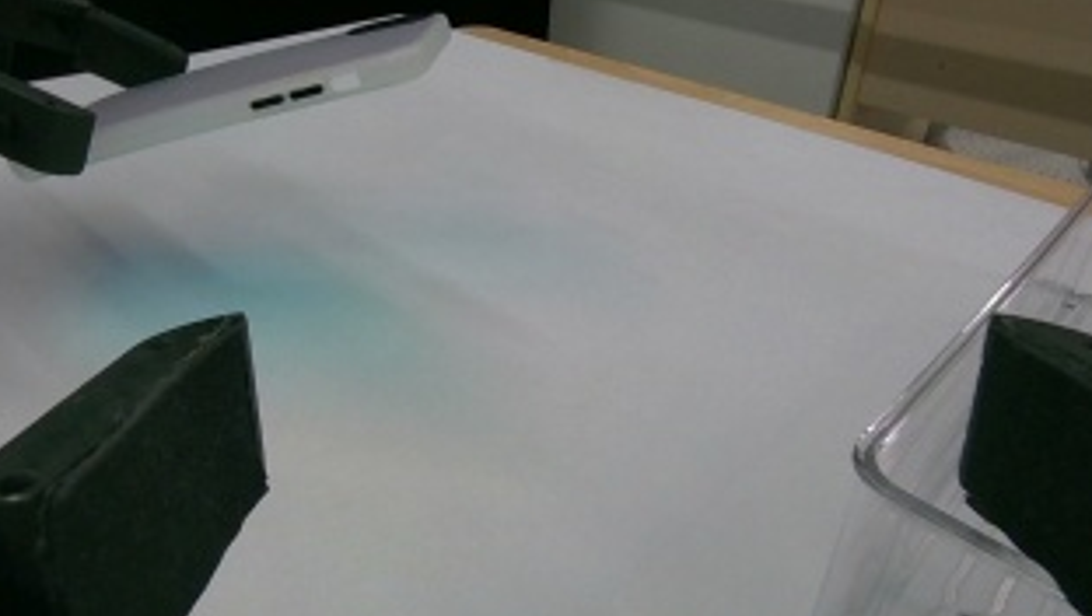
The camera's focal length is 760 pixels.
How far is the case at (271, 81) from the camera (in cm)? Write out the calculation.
Physical size ≈ 11.7 cm
Endpoints: (95, 128), (451, 35)
Size in the image = √((451 - 95)² + (128 - 35)²) = 368 px
Depth = focal length · physical size / size in the image = 760 · 11.7 / 368 = 24.2 cm
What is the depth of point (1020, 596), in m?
0.114
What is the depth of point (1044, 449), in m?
0.080
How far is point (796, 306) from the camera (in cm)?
30.5
